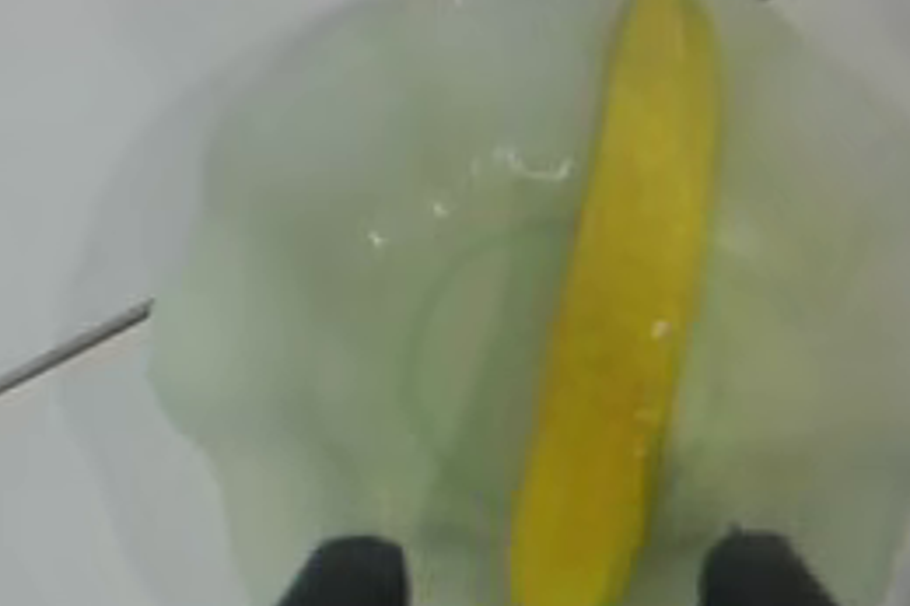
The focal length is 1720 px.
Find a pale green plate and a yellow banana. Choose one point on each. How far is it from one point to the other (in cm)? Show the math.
Pale green plate: at (351, 327), depth ≈ 50.6 cm
Yellow banana: at (645, 211), depth ≈ 48.4 cm
Difference across the image ≈ 9.2 cm
Depth difference = 50.6 − 48.4 = 2.2 cm
Distance = √(difference across the image² + depth difference²) = √(9.2² + 2.2²) = 9.5 cm
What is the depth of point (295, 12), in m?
0.56
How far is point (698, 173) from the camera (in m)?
0.49
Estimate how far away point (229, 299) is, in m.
0.47
